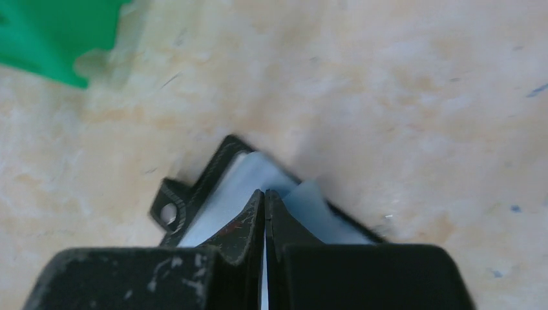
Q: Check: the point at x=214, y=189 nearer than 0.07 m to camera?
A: No.
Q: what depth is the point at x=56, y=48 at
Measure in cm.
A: 13.0 cm.
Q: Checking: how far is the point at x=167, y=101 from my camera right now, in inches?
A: 6.5 in.
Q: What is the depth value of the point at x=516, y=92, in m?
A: 0.129 m.
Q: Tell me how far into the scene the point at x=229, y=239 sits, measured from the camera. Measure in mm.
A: 82 mm.
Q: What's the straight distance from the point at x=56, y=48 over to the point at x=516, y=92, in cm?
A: 21.7 cm.
